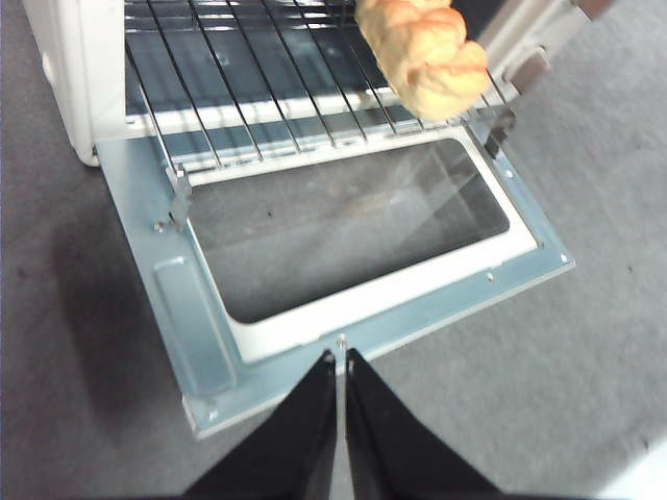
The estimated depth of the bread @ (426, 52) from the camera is 28.4 centimetres.
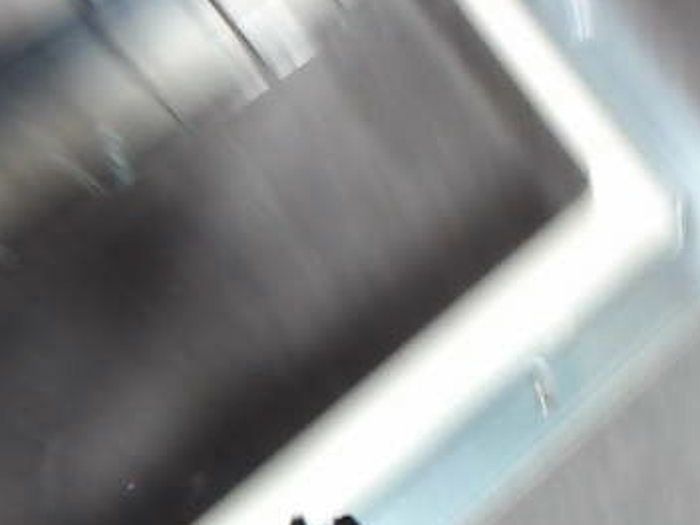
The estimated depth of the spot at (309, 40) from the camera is 28.6 centimetres.
